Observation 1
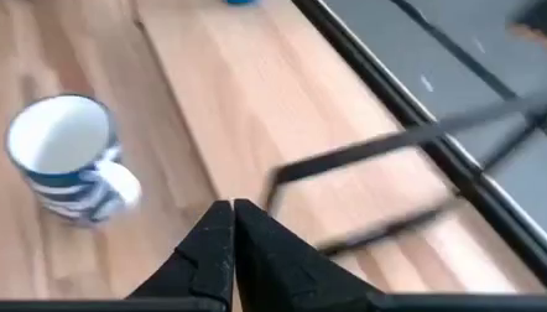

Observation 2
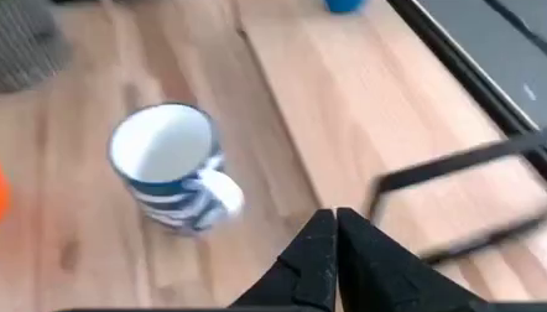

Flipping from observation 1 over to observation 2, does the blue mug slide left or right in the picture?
Right
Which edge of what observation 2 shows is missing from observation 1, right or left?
Left
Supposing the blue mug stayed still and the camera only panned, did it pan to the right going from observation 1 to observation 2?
No
